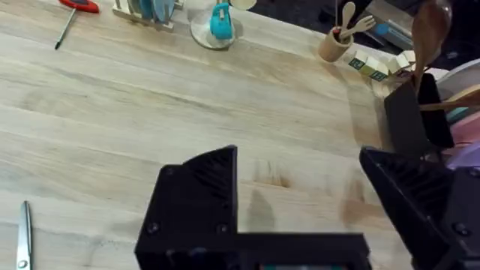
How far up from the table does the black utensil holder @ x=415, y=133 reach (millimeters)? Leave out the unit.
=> 126
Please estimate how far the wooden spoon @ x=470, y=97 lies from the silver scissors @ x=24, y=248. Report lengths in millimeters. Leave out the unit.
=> 761
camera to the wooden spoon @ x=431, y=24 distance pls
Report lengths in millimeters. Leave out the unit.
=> 462
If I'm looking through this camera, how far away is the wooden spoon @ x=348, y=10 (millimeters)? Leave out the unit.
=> 595
